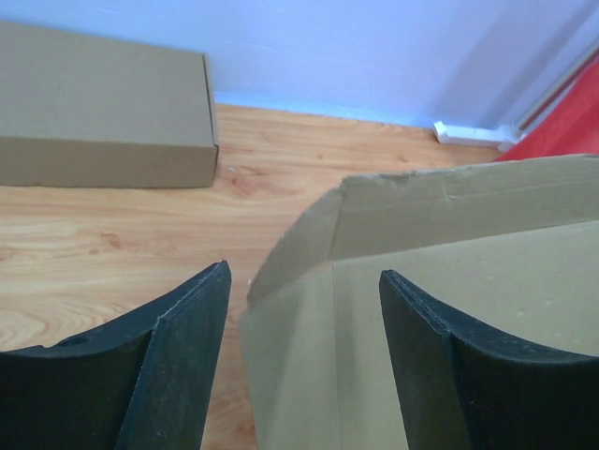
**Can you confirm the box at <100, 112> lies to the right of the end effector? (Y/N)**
N

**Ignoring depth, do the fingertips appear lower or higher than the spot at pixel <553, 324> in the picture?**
higher

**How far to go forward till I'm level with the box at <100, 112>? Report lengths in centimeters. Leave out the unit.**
24.9

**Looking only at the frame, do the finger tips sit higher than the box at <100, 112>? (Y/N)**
N

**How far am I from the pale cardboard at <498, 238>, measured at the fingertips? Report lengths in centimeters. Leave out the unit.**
14.3

